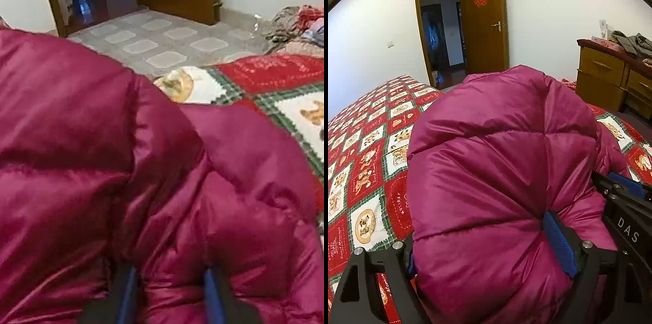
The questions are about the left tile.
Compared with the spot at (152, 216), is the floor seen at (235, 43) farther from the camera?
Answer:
Yes
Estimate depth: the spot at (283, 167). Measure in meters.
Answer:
About 0.135 meters
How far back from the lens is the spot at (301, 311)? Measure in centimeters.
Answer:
About 10.3 centimeters
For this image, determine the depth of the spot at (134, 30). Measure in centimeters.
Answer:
About 201.8 centimeters
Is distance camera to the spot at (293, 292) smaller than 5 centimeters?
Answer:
No
